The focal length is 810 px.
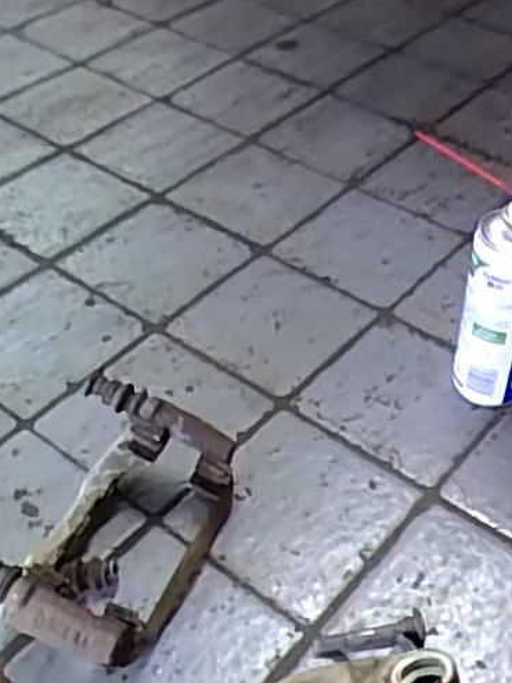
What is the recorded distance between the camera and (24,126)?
1.07m

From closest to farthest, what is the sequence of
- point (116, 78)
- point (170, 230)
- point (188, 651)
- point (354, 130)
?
point (188, 651) < point (170, 230) < point (354, 130) < point (116, 78)

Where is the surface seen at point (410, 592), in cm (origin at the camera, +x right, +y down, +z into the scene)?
(11.1, 18.1, 56.2)

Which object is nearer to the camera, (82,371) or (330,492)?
(330,492)

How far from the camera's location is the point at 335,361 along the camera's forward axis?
2.433ft

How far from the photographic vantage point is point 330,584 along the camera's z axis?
575 millimetres

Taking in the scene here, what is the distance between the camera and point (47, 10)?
1315 mm

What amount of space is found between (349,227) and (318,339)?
0.18 meters

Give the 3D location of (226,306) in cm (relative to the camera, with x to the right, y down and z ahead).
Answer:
(-2.8, -3.3, 81.0)

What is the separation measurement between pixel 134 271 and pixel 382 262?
25.2cm

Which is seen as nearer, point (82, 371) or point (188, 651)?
point (188, 651)

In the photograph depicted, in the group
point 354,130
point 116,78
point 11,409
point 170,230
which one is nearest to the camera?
point 11,409

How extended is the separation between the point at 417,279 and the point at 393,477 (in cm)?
26.3

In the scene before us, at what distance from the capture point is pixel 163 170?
3.162ft

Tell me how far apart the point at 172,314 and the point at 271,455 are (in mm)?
210

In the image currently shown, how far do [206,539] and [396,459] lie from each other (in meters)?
0.17

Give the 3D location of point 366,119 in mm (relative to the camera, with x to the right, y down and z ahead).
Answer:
(141, -276, 1055)

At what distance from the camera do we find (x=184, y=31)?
125.4cm

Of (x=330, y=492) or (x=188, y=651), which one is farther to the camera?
(x=330, y=492)

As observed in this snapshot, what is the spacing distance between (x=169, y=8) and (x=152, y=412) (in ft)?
2.93

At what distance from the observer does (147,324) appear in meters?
0.79

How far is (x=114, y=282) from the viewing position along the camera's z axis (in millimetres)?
839

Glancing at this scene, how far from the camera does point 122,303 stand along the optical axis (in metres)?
0.82
